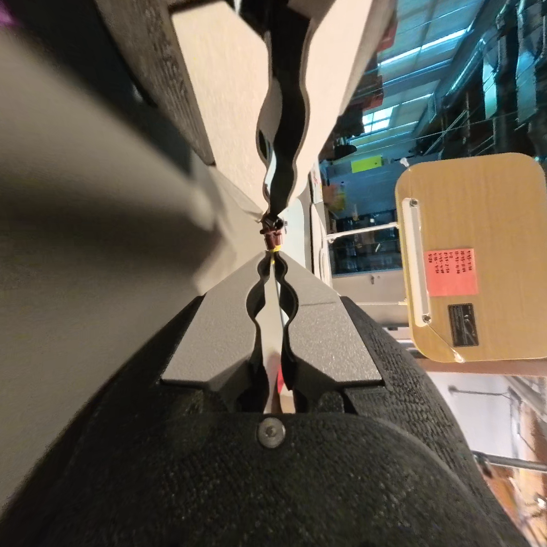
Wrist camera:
The spot at (538,122) has a depth from the camera of 251.5 centimeters.
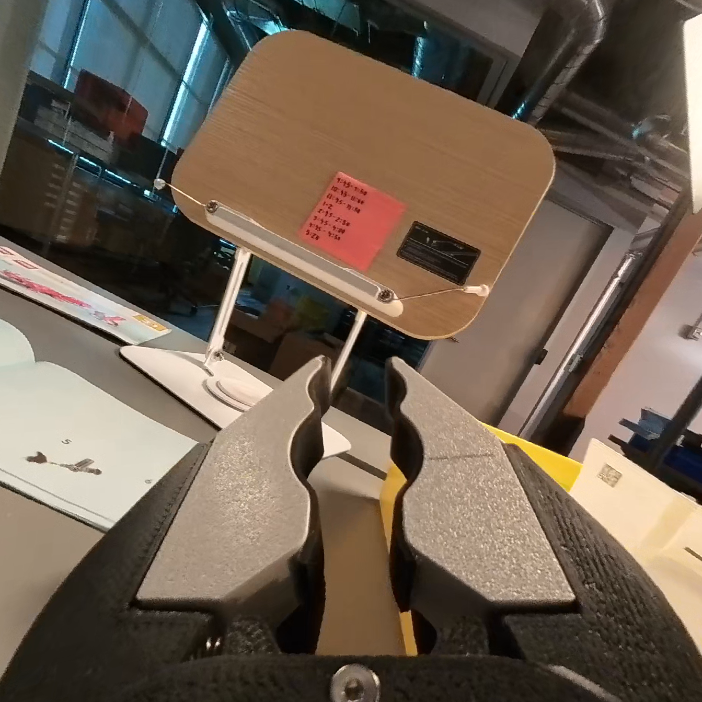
The spot at (250,451) has a depth from the camera of 9.1 centimeters.
